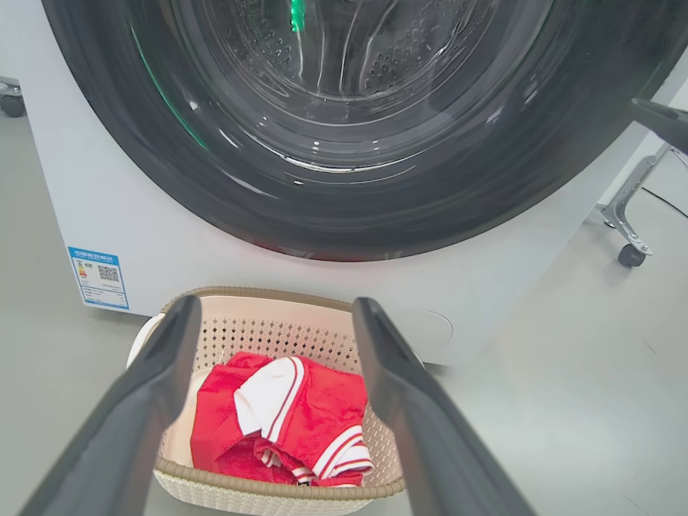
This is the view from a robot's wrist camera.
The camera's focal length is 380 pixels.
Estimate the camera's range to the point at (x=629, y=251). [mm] ~1011 mm
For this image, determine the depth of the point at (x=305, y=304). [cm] ~46 cm
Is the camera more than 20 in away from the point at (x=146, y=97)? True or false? False
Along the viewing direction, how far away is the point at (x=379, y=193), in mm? ~381 mm
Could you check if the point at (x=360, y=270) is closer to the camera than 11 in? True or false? False
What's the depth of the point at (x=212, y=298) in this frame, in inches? ~17 in
